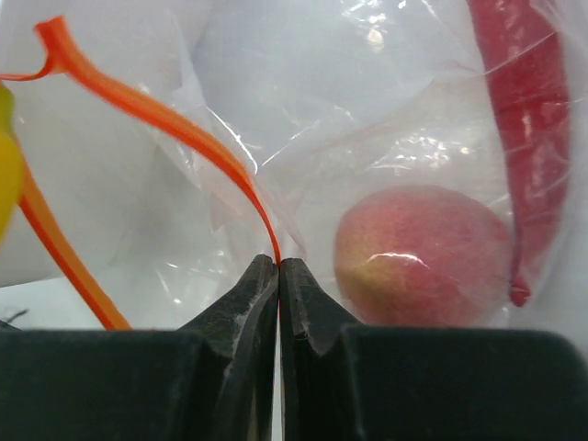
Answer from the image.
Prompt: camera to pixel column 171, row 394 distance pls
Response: Around 3.5 cm.

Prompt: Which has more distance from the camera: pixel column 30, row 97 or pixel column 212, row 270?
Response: Pixel column 212, row 270.

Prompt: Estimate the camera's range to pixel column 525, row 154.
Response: Around 18.8 cm.

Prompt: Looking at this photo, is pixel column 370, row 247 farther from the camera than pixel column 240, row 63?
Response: No.

